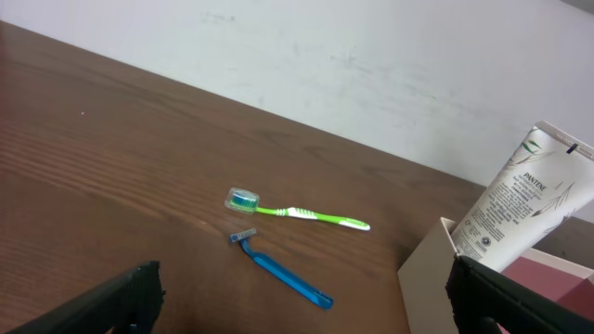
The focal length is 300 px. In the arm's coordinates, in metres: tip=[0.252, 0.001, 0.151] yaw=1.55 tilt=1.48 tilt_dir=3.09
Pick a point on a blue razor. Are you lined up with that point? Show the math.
Blue razor: at (312, 293)
Where the gripper would land if lowered vertically: below the image
Offset right in the image ≈ 0.070 m
Offset up in the image ≈ 0.113 m
Image right, in the arm's axes = (cos(yaw), sin(yaw)) = (cos(1.55), sin(1.55)) = (0.021, 1.000)
Image up, in the arm's axes = (-sin(yaw), cos(yaw)) = (-1.000, 0.021)
Move = offset right × image right + offset up × image up = 0.070 × (0.021, 1.000) + 0.113 × (-1.000, 0.021) = (-0.112, 0.072) m
Goal = tip + move = (0.252, 0.001) + (-0.112, 0.072) = (0.140, 0.073) m
Distance to move = √((-0.112)² + 0.072²) = 0.133 m
Lined up (within 0.02 m)? 0.133 ≥ 0.02, so no
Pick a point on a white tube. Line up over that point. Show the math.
White tube: at (541, 188)
Where the gripper would land if lowered vertically: below the image
Offset right in the image ≈ 0.193 m
Offset up in the image ≈ 0.124 m
Image right, in the arm's axes = (cos(yaw), sin(yaw)) = (cos(1.55), sin(1.55)) = (0.021, 1.000)
Image up, in the arm's axes = (-sin(yaw), cos(yaw)) = (-1.000, 0.021)
Move = offset right × image right + offset up × image up = 0.193 × (0.021, 1.000) + 0.124 × (-1.000, 0.021) = (-0.120, 0.196) m
Goal = tip + move = (0.252, 0.001) + (-0.120, 0.196) = (0.132, 0.197) m
Distance to move = √((-0.120)² + 0.196²) = 0.230 m
Already lined up (within 0.02 m)? 0.230 ≥ 0.02, so no
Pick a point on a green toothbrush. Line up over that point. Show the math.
Green toothbrush: at (242, 200)
Where the gripper would land if lowered vertically: below the image
Offset right in the image ≈ -0.014 m
Offset up in the image ≈ 0.206 m
Image right, in the arm's axes = (cos(yaw), sin(yaw)) = (cos(1.55), sin(1.55)) = (0.021, 1.000)
Image up, in the arm's axes = (-sin(yaw), cos(yaw)) = (-1.000, 0.021)
Move = offset right × image right + offset up × image up = -0.014 × (0.021, 1.000) + 0.206 × (-1.000, 0.021) = (-0.206, -0.010) m
Goal = tip + move = (0.252, 0.001) + (-0.206, -0.010) = (0.046, -0.009) m
Distance to move = √((-0.206)² + (-0.010)²) = 0.206 m
Already lined up (within 0.02 m)? 0.206 ≥ 0.02, so no
